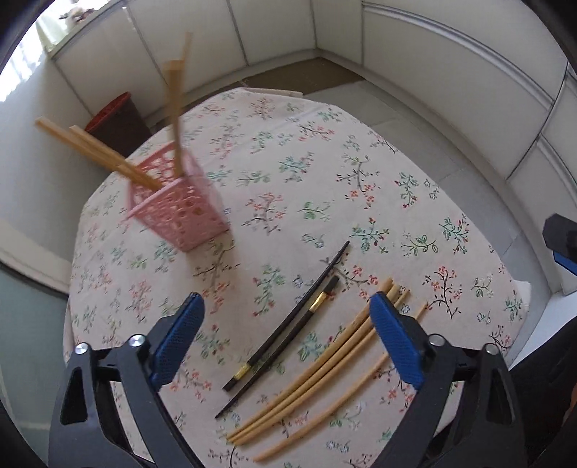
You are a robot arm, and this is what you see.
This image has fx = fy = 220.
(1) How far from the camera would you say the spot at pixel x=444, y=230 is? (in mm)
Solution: 211 mm
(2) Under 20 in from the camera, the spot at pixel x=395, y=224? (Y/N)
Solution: Y
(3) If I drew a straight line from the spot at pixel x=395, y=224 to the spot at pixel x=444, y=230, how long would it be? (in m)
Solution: 0.064 m
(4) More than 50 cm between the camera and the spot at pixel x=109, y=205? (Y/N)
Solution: N
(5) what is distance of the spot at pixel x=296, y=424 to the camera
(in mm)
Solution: 154 mm
